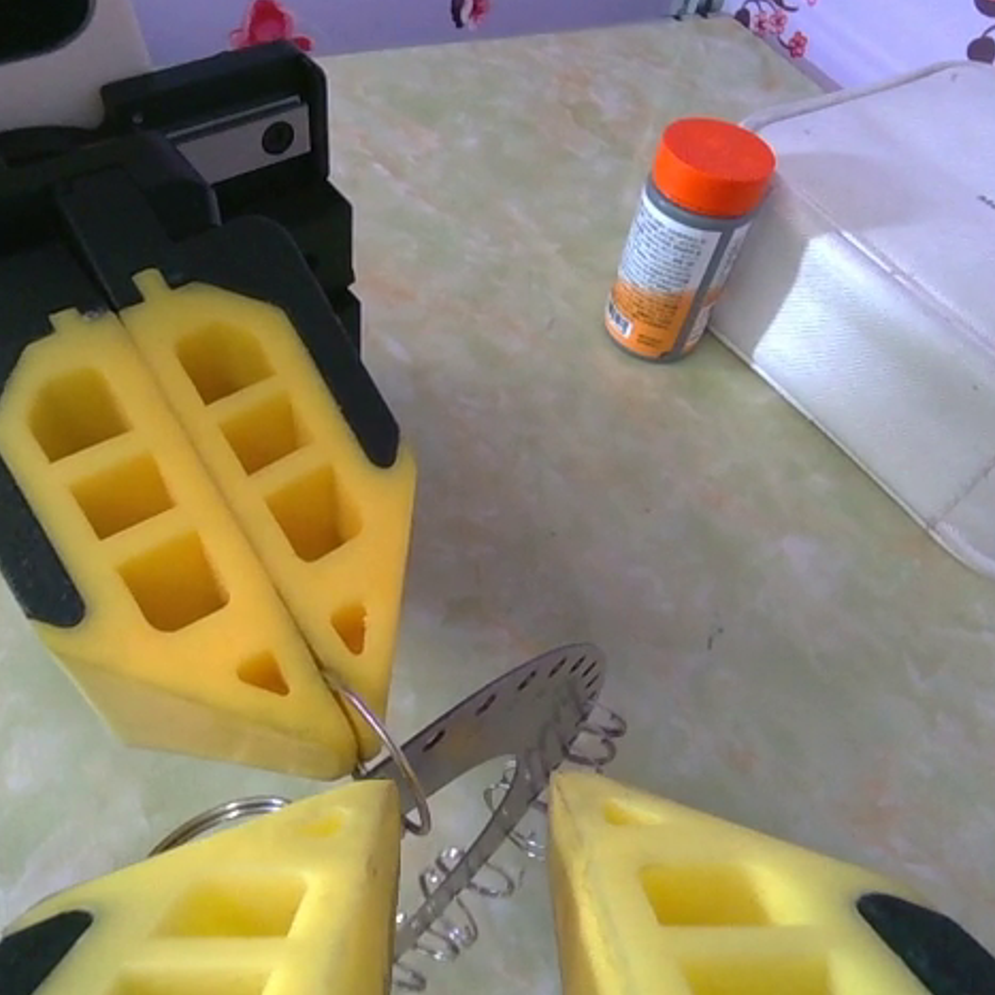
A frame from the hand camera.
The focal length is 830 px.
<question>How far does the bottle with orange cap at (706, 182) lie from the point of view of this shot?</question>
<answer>The bottle with orange cap at (706, 182) appears at a camera distance of 13.9 inches.</answer>
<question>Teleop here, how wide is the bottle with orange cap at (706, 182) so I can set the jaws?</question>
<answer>The bottle with orange cap at (706, 182) is approximately 1.9 inches in width.</answer>
